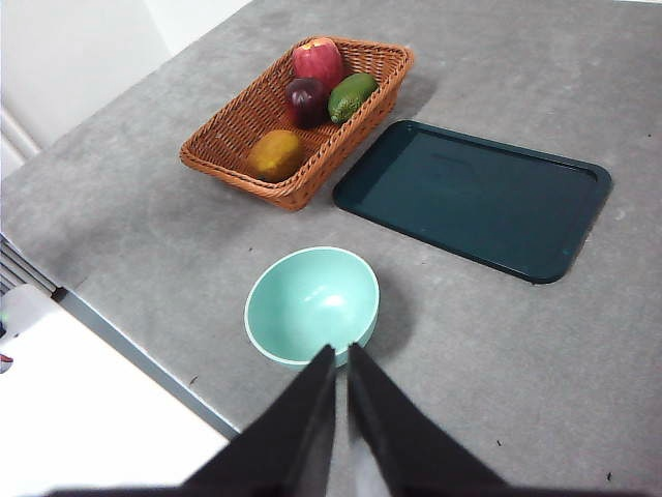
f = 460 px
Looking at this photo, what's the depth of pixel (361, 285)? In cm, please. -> 42.3 centimetres.
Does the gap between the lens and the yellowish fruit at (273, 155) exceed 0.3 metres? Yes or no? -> Yes.
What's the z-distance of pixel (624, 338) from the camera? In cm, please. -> 38.0 centimetres.
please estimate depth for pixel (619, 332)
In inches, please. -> 15.1 inches.
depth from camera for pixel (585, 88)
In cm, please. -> 58.0 centimetres.
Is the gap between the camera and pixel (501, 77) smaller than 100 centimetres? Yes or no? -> Yes.
